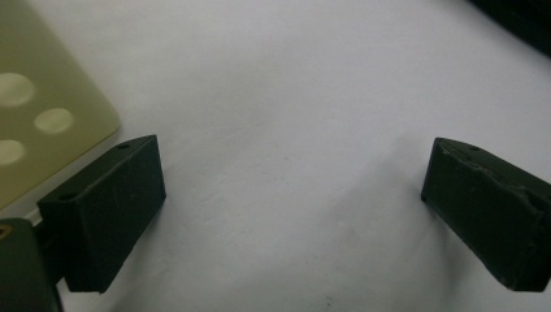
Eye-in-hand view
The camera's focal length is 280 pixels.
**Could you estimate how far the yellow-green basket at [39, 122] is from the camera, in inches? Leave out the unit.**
4.1

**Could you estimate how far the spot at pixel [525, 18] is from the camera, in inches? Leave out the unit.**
5.5

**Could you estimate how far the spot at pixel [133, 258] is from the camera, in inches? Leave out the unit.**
3.5

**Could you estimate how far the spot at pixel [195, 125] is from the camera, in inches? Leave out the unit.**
4.3

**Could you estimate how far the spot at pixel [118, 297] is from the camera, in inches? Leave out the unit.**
3.3

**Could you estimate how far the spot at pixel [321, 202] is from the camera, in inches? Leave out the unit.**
3.8

